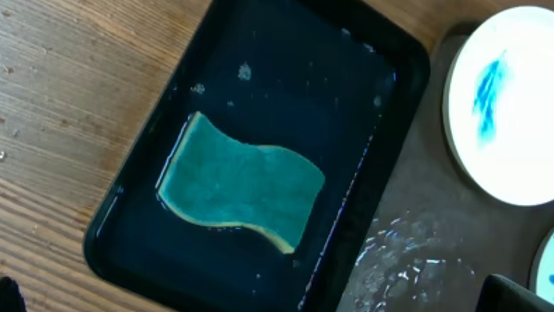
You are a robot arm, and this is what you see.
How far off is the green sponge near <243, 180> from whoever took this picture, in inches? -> around 12.8 inches
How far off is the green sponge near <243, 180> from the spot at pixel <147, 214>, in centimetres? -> around 7.4 centimetres
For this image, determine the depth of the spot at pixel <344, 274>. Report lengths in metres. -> around 0.366 metres
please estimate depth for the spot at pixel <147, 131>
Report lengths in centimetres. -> around 32.1 centimetres
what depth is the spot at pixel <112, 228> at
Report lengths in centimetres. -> around 31.9 centimetres
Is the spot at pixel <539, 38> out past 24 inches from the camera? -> no
